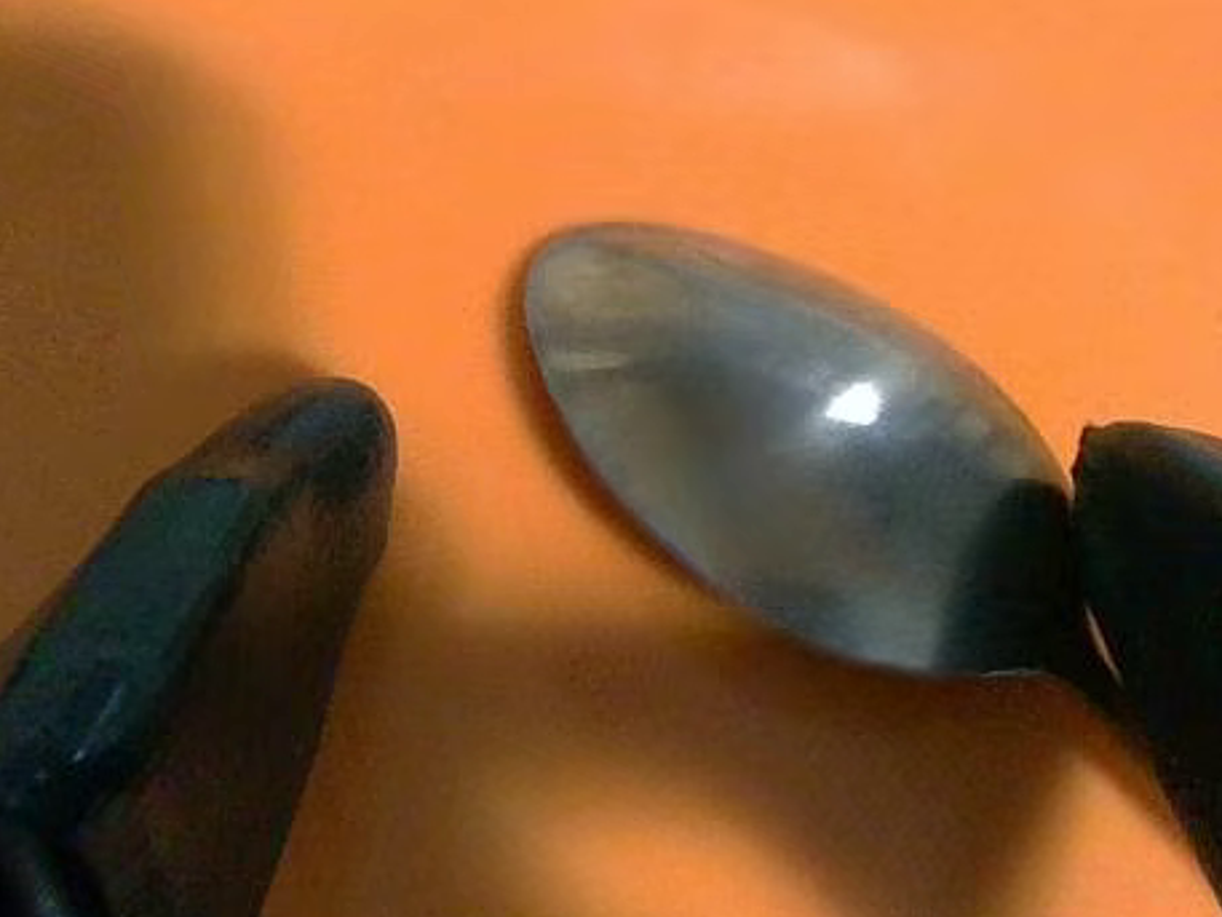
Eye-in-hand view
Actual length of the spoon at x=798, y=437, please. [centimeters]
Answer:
5.9 cm
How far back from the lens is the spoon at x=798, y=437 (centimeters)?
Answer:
10.2 cm
